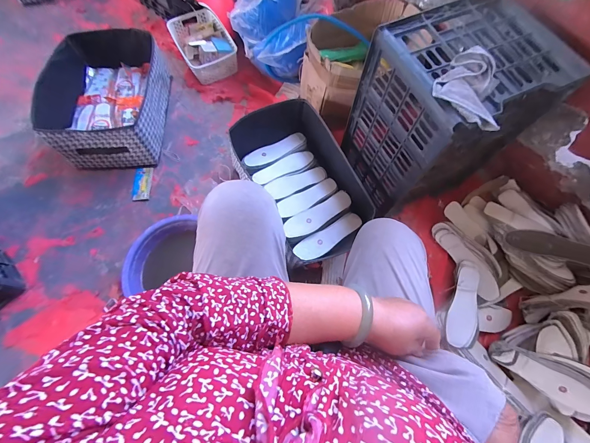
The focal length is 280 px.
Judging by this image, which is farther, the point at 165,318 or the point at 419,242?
the point at 419,242

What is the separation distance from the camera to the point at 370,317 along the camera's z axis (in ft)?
1.063

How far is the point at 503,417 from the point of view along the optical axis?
0.309 m

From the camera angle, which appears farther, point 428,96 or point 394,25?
point 394,25

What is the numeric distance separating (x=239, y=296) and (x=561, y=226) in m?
0.970

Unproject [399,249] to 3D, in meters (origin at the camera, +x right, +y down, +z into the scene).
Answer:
(0.188, 0.050, 0.501)

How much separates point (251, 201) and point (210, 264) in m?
0.107

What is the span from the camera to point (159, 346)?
227mm

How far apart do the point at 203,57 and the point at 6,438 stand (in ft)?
3.927

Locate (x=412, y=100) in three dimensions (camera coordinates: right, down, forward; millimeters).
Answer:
(236, -242, 559)

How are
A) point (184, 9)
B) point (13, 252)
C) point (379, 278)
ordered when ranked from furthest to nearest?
point (184, 9) > point (13, 252) > point (379, 278)

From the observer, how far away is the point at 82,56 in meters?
0.954

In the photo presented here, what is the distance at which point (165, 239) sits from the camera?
31.42 inches

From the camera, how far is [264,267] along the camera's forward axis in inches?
15.99

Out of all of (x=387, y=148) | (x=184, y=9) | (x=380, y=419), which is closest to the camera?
(x=380, y=419)

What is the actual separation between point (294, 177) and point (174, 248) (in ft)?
1.388

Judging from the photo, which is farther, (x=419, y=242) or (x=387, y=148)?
(x=387, y=148)

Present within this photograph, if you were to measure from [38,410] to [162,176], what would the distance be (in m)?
0.895

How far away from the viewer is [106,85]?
998 mm

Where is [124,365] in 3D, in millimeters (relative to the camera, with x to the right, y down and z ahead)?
(-121, 102, 198)

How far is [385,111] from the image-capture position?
65.3cm

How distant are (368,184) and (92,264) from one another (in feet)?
2.909

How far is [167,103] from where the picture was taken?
1.049 metres
